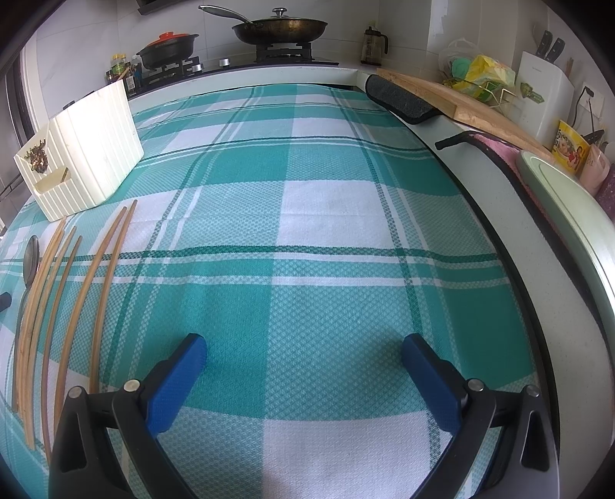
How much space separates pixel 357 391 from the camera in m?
0.095

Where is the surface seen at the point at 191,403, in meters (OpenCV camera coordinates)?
(-0.053, 0.066, 0.089)

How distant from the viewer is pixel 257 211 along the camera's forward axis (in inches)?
6.60

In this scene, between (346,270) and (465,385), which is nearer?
(465,385)

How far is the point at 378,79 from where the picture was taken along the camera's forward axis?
1.039 ft

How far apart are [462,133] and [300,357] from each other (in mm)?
217

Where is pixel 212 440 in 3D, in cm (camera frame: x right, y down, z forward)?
(-4.1, 7.9, 7.9)

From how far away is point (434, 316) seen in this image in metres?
0.117

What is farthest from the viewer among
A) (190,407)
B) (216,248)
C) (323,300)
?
(216,248)

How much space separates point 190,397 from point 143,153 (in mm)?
318

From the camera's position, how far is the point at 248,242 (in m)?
0.148

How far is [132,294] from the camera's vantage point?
4.89 inches

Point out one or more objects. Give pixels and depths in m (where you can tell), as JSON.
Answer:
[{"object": "black pot", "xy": [167, 48]}, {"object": "holder", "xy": [88, 153]}, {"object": "wooden board", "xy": [461, 100], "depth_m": 0.198}, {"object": "chopsticks", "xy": [80, 299]}, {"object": "spoon", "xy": [30, 261]}, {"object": "lidded pan", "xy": [280, 27]}]

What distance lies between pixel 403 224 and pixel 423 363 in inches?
4.24

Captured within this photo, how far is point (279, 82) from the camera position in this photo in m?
0.446

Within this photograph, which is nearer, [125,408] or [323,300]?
[125,408]

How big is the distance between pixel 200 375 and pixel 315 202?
0.455 feet

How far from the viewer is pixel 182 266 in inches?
5.45
